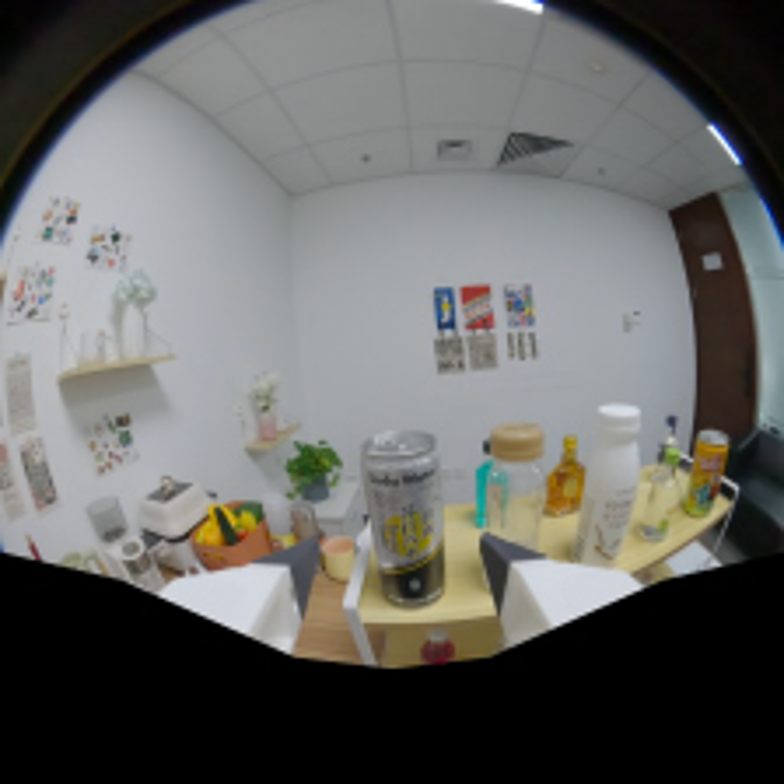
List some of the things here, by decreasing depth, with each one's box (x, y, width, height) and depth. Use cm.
1. green potted plant: [287, 441, 56, 59]; 138.3 cm
2. beige cup: [322, 536, 32, 45]; 67.7 cm
3. white bottle: [259, 490, 31, 46]; 67.2 cm
4. fruit basket: [189, 500, 84, 70]; 63.8 cm
5. white kitchen appliance: [136, 476, 78, 98]; 55.9 cm
6. clear glass bottle: [546, 434, 38, 80]; 29.8 cm
7. clear glass bottle: [486, 424, 60, 126]; 19.2 cm
8. silver soda can: [360, 430, 84, 176]; 18.5 cm
9. white bottle: [574, 402, 66, 165]; 18.3 cm

